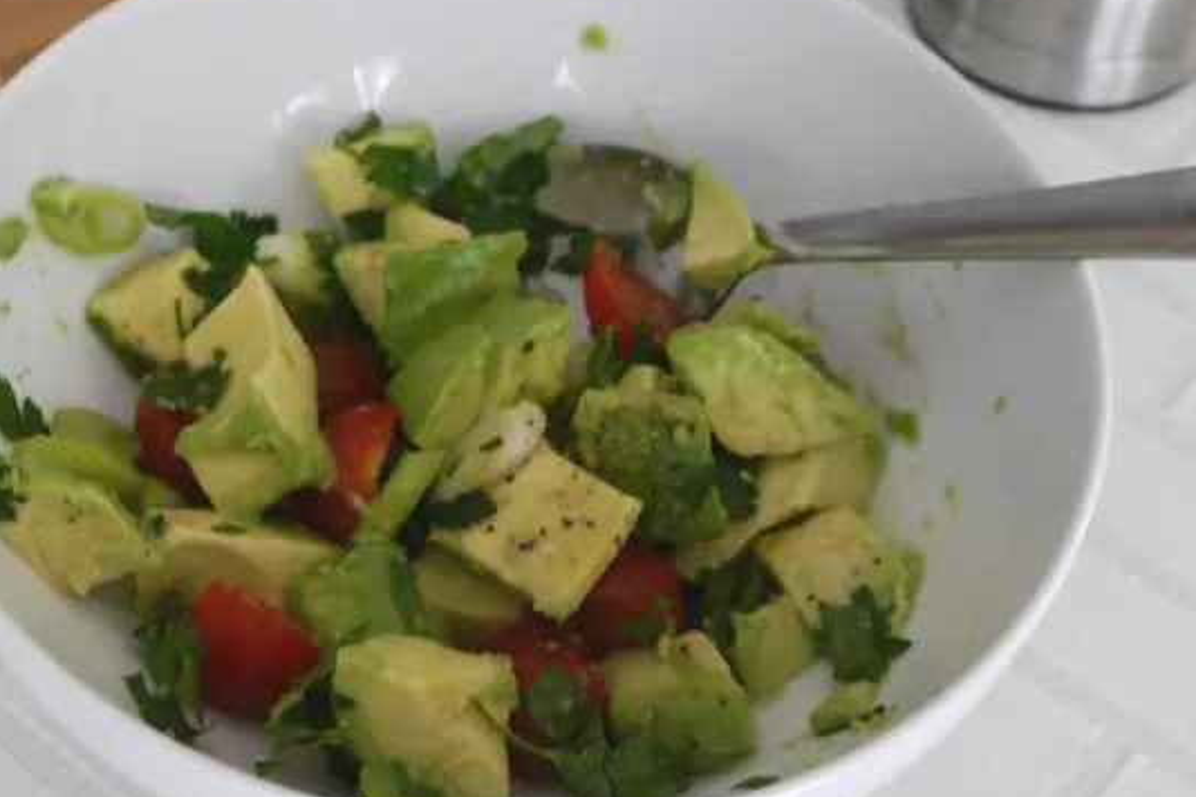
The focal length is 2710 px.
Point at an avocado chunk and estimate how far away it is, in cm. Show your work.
Position in the image: (256, 406)
Endpoints: (249, 267), (258, 516)
Apparent size = sqrt((258 - 249)^2 + (516 - 267)^2) = 249 px
Physical size ≈ 3.6 cm
Distance from the camera = focal length * physical size / apparent size = 2710 * 3.6 / 249 = 39.2 cm
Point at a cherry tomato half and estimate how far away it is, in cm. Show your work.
Position in the image: (531, 668)
Endpoints: (534, 780), (547, 621)
Apparent size = sqrt((547 - 534)^2 + (780 - 621)^2) = 160 px
Physical size ≈ 2.2 cm
Distance from the camera = focal length * physical size / apparent size = 2710 * 2.2 / 160 = 37.3 cm
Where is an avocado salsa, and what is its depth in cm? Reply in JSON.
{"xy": [455, 484], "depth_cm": 39.4}
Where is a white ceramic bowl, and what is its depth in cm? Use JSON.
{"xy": [473, 74], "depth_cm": 44.6}
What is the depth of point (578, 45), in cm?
44.5
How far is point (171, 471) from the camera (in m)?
0.40
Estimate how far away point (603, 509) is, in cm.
38.3
